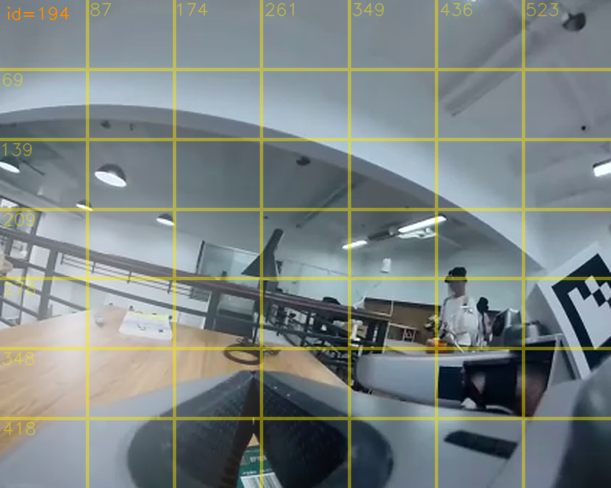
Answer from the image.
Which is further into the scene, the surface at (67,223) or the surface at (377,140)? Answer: the surface at (67,223)
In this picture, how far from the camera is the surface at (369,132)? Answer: 1.8 m
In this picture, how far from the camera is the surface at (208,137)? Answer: 3.6 m
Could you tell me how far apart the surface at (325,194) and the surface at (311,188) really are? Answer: 0.4 m
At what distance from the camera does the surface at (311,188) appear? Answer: 5.1 m
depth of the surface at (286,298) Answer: 1.4 m
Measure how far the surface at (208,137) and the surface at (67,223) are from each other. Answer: 6.2 m
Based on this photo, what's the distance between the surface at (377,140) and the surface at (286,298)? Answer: 1.5 m
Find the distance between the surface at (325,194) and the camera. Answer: 5.3 m
